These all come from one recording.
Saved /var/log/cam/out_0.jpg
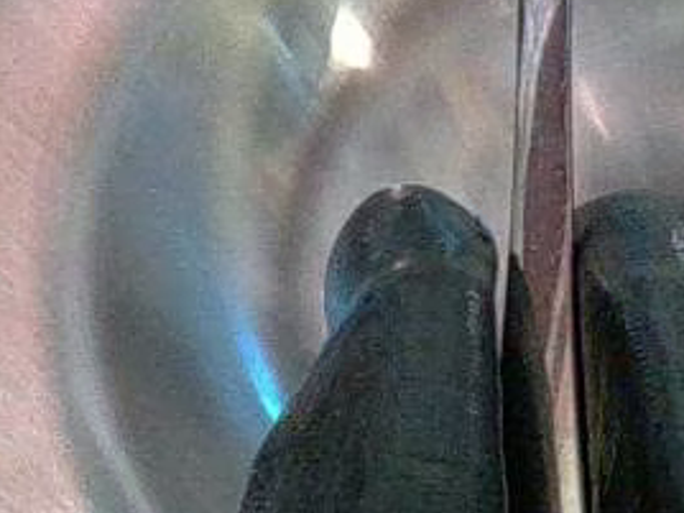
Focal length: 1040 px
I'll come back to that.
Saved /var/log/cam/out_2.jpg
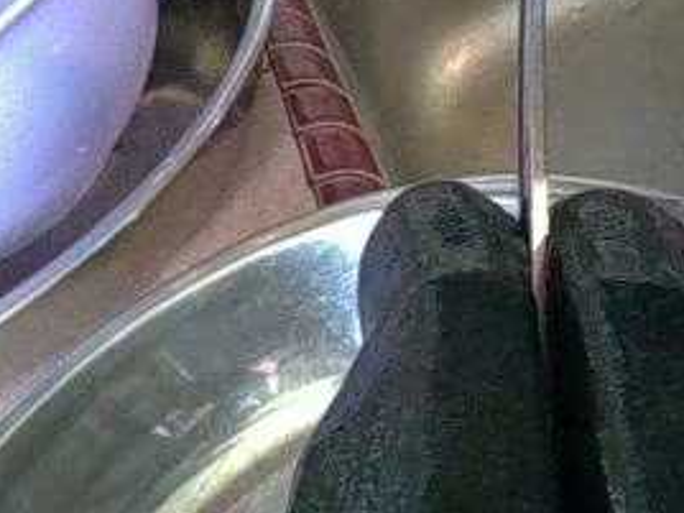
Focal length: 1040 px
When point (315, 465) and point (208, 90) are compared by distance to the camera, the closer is point (315, 465).
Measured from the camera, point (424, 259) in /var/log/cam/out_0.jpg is 3.4 inches away.
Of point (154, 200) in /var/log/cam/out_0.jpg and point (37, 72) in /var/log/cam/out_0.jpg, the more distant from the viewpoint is point (37, 72) in /var/log/cam/out_0.jpg.
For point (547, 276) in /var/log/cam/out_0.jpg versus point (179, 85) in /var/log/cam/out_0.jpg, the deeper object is point (179, 85) in /var/log/cam/out_0.jpg.
